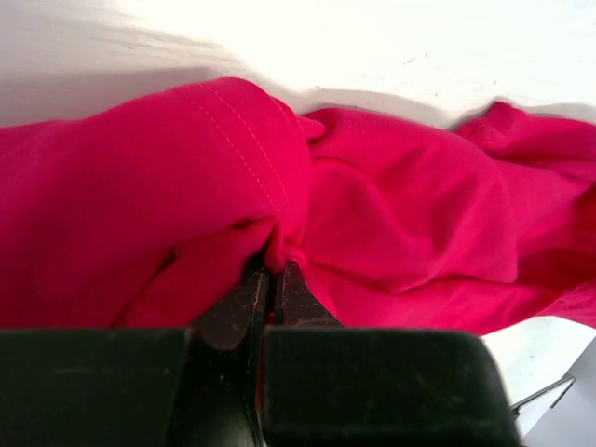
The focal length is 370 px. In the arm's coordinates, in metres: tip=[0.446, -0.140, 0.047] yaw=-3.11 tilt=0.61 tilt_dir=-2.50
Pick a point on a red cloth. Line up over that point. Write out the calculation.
Red cloth: at (137, 207)
Where the gripper would land: (254, 240)
Gap right in the picture ≈ -0.048 m
Gap up in the picture ≈ 0.046 m
Picture right, in the arm's axes = (cos(yaw), sin(yaw)) = (cos(-3.11), sin(-3.11)) = (-1.000, -0.032)
Picture up, in the arm's axes = (-sin(yaw), cos(yaw)) = (0.032, -1.000)
Move = gap right · picture right + gap up · picture up = -0.048 · (-1.000, -0.032) + 0.046 · (0.032, -1.000) = (0.049, -0.044) m
Target = tip + move = (0.446, -0.140) + (0.049, -0.044) = (0.495, -0.184) m
Distance to move = √(0.049² + (-0.044)²) = 0.066 m
Lined up to begin with (within 0.02 m)? 0.066 ≥ 0.02, so no
